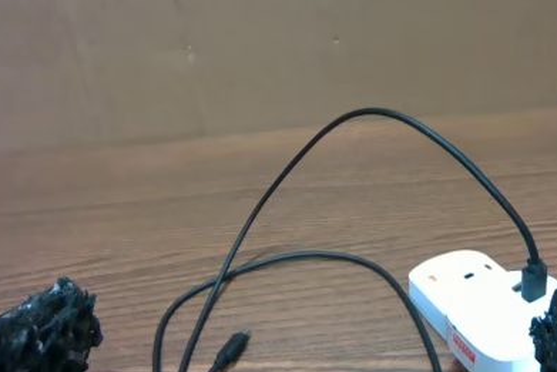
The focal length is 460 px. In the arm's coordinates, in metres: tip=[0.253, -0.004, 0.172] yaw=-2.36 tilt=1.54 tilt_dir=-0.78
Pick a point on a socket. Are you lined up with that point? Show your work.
Socket: at (477, 298)
Spot straight below the gripper: below the picture
Offset right in the picture ~ 0.075 m
Offset up in the picture ~ 0.128 m
Picture right, in the arm's axes = (cos(yaw), sin(yaw)) = (cos(-2.36), sin(-2.36)) = (-0.710, -0.704)
Picture up, in the arm's axes = (-sin(yaw), cos(yaw)) = (0.704, -0.710)
Move = offset right * picture right + offset up * picture up = 0.075 * (-0.710, -0.704) + 0.128 * (0.704, -0.710) = (0.037, -0.144) m
Goal = tip + move = (0.253, -0.004) + (0.037, -0.144) = (0.290, -0.148) m
Distance to move = sqrt(0.037**2 + (-0.144)**2) = 0.149 m
Lined up (within 0.02 m)? 0.149 >= 0.02, so no
